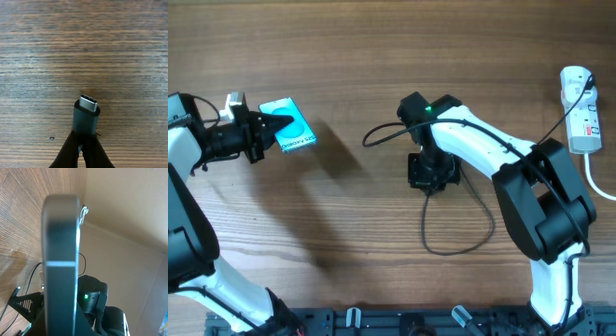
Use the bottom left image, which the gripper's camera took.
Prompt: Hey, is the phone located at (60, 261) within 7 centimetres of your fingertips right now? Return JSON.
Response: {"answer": true}

